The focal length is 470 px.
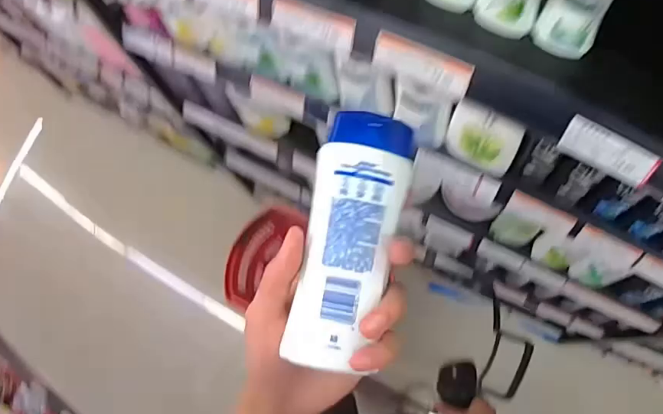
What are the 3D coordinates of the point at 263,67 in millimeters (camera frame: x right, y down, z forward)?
(-101, -198, 652)

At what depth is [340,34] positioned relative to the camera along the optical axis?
44.7 cm

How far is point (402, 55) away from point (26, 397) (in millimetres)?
2108

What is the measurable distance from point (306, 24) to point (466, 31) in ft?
0.540

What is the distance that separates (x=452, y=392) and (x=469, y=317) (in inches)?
31.24

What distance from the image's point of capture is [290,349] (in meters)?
0.266

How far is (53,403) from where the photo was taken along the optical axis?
1669 mm

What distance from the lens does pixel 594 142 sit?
37.7 centimetres

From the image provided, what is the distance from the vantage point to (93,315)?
2.556 meters

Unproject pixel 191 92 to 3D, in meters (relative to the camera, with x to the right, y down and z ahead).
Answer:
(-0.307, -0.245, 0.970)

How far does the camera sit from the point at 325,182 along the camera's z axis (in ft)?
0.911

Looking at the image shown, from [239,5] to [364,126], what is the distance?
11.74 inches

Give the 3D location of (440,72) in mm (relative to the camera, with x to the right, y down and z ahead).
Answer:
(99, -126, 417)

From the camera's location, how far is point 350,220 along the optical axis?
26.8 cm

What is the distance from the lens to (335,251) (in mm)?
266

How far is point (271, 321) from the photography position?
0.279 meters

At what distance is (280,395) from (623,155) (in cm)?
35.6
